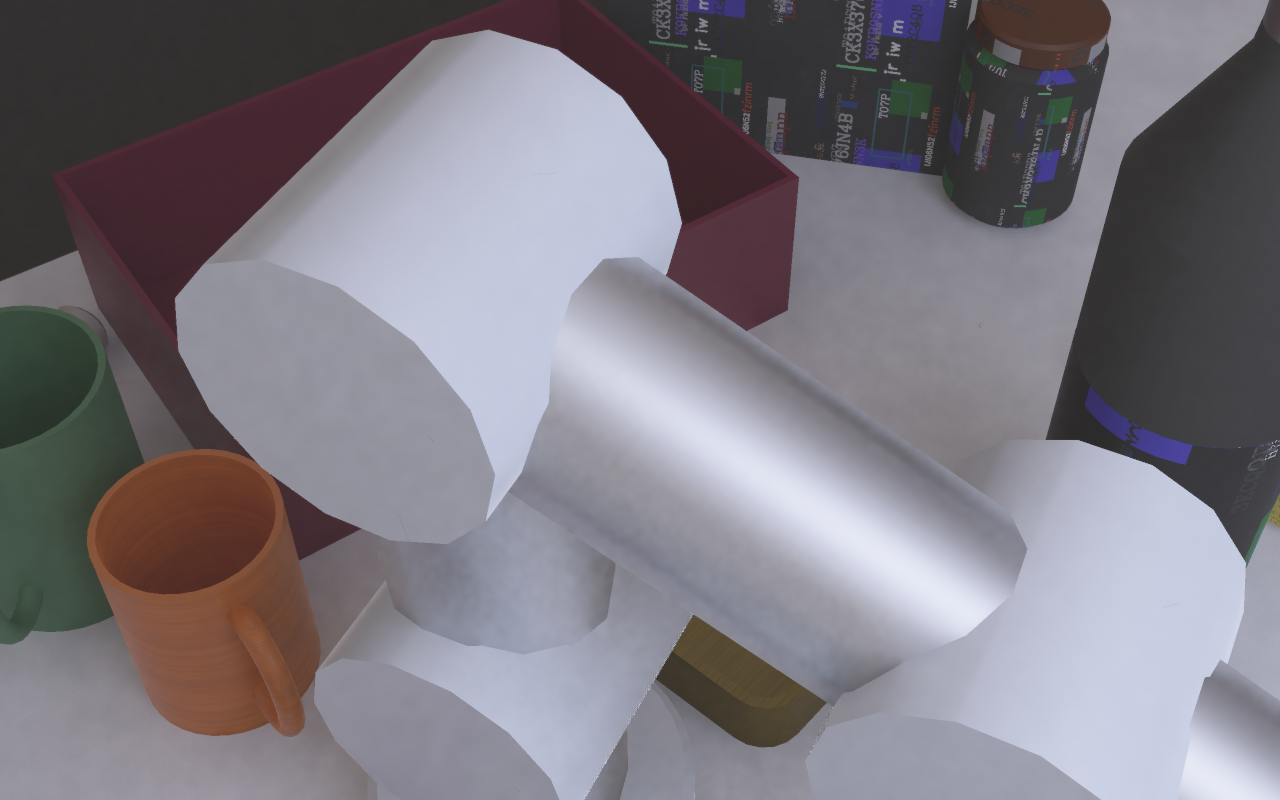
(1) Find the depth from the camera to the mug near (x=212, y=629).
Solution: 60.3 cm
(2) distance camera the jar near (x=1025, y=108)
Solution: 80.0 cm
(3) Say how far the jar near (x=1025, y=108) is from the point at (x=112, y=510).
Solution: 47.3 cm
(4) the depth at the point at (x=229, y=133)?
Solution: 80.4 cm
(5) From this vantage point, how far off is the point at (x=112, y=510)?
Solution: 62.3 cm
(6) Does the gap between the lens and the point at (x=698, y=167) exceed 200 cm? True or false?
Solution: false
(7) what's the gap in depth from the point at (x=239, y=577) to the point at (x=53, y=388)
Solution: 10.2 cm
